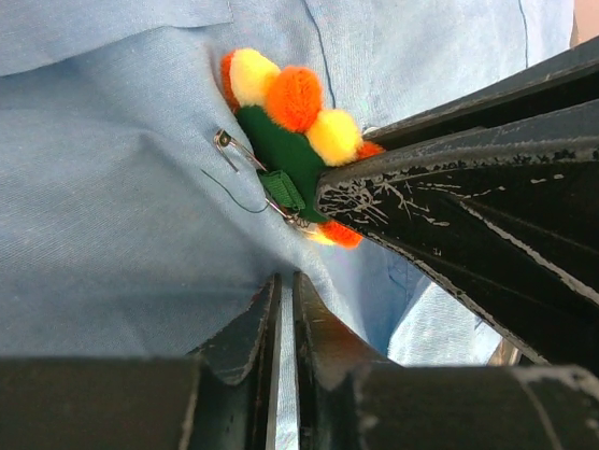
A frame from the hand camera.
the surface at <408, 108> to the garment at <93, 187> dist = 5.9 in.
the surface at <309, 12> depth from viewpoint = 6.0 in.
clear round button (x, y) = Not found.
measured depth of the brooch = 4.1 in.
